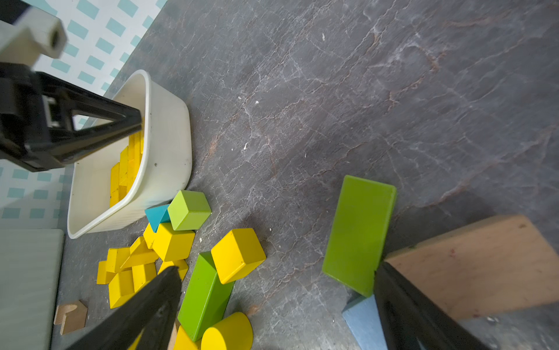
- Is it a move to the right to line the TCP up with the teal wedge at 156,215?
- Nope.
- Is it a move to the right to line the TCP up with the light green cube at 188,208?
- Nope.
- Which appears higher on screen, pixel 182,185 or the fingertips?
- Pixel 182,185.
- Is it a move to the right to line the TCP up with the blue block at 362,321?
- Yep.
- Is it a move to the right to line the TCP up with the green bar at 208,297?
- Nope.
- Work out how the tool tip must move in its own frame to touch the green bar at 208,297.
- 5.7 cm to the left, 7.7 cm down, 4.1 cm forward.
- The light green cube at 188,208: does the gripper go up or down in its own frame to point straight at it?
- Down.
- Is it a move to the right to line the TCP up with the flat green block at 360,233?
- Yep.
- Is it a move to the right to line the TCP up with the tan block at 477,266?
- Yep.
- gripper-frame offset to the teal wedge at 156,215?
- 14.2 cm to the left, 6.1 cm down, 12.1 cm forward.
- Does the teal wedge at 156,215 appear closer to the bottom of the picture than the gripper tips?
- Nope.
